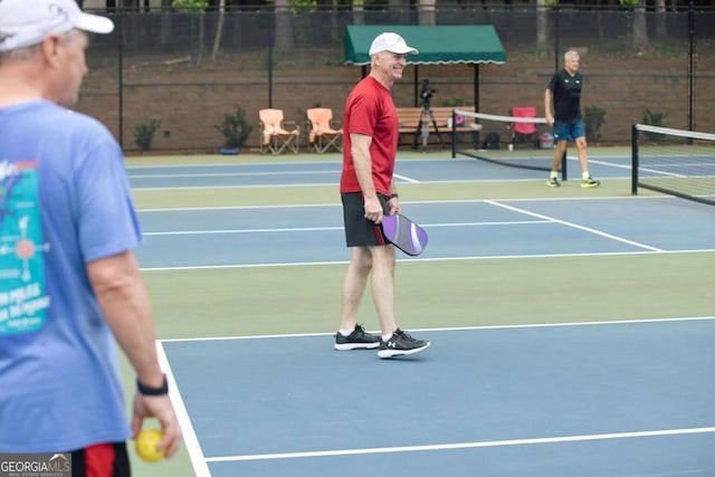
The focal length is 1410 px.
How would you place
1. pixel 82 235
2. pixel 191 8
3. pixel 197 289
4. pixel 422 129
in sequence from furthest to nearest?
pixel 191 8 > pixel 422 129 > pixel 197 289 > pixel 82 235

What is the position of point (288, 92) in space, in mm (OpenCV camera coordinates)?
(-1400, -2983, 28672)

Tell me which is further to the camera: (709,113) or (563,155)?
(709,113)

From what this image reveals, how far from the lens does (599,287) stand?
35.7 feet

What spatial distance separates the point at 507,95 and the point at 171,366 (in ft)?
72.7

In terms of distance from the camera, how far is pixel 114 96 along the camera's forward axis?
27.9 meters

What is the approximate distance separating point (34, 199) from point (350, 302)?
213 inches

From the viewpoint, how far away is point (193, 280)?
37.5 feet

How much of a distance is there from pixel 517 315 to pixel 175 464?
4.16m

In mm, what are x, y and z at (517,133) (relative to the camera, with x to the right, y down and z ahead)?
(3239, -2122, 28422)

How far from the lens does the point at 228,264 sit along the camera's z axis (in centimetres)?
1244

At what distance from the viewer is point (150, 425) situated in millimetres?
6504

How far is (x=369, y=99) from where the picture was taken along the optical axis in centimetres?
812

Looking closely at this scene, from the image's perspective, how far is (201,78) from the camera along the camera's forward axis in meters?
28.5

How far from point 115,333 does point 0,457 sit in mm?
404

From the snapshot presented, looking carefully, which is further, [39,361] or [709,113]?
[709,113]

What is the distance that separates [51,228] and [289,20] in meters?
26.4

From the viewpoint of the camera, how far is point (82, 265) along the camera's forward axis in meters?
3.19

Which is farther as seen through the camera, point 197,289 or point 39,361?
point 197,289

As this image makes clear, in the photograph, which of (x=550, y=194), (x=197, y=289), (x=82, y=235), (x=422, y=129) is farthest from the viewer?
(x=422, y=129)

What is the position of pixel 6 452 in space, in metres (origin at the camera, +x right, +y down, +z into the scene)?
(-0.80, 0.49, 3.20)

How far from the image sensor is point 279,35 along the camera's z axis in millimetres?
29172

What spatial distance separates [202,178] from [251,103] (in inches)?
252
